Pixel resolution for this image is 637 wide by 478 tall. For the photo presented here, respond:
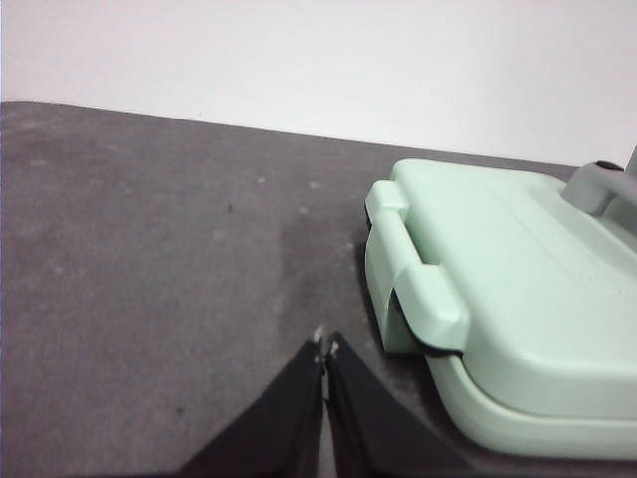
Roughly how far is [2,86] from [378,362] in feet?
2.184

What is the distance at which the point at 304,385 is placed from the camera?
90 mm

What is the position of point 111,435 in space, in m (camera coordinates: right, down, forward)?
(-0.108, 0.099, 0.229)

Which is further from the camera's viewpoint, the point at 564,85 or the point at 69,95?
the point at 564,85

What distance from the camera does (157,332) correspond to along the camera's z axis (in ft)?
0.966

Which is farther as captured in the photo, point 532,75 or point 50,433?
point 532,75

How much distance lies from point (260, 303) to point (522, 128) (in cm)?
59.8

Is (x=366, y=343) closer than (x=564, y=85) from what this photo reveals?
Yes

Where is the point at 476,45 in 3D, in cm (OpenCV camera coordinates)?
(22.1, -28.6, 67.0)

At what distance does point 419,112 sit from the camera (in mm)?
714

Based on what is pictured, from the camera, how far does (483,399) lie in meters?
0.215

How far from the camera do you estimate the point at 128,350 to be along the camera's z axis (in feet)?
0.910

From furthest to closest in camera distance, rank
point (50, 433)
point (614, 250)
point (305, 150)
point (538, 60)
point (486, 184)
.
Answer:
point (538, 60), point (305, 150), point (486, 184), point (614, 250), point (50, 433)

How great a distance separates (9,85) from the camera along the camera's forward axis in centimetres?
63.6

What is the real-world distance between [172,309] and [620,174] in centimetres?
32.6

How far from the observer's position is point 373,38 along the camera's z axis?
652 mm

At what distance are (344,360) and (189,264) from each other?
0.286 metres

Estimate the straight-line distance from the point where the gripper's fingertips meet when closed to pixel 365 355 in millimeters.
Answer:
189

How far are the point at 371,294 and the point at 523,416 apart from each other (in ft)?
0.481

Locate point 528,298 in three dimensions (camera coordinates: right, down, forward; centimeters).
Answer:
(10.4, 3.0, 23.4)

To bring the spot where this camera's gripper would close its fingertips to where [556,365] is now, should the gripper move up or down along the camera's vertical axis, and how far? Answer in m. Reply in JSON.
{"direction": "down", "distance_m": 0.025}

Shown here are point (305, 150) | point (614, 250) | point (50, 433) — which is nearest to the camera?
point (50, 433)

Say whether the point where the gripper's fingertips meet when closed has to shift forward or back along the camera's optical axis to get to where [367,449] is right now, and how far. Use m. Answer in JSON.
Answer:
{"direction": "back", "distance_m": 0.053}

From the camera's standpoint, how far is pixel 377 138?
730 millimetres

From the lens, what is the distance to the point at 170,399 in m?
0.252

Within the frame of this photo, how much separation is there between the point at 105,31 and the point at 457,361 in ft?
2.073

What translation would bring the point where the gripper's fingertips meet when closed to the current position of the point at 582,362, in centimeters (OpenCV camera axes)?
(11.1, 2.4, 7.5)
